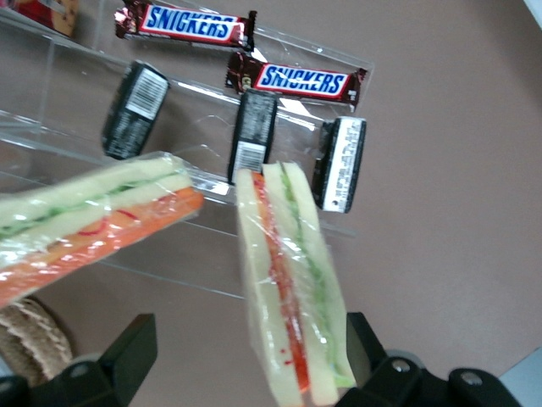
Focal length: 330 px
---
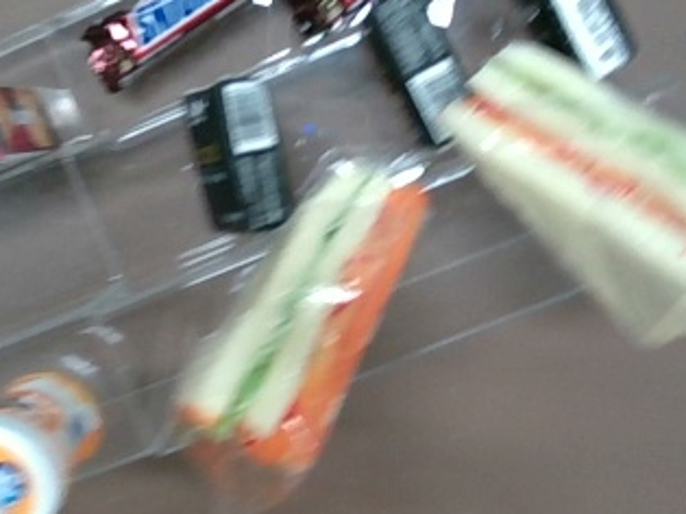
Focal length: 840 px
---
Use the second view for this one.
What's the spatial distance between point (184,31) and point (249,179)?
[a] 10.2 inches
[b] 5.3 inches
[b] 5.3 inches

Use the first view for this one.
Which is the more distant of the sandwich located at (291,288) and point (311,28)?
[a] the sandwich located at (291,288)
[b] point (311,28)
[b] point (311,28)

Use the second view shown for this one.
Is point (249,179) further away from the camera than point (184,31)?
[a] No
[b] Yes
[a] No

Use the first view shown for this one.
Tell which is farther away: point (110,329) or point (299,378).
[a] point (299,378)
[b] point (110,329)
[b] point (110,329)

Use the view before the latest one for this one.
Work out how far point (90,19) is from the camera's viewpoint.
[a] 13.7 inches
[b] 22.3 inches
[a] 13.7 inches

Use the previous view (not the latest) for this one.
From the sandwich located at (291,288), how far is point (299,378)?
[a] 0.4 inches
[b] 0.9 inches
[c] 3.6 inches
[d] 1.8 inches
[d] 1.8 inches

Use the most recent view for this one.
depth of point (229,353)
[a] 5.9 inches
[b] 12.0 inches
[b] 12.0 inches

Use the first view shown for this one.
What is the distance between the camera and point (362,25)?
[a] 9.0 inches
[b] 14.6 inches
[b] 14.6 inches

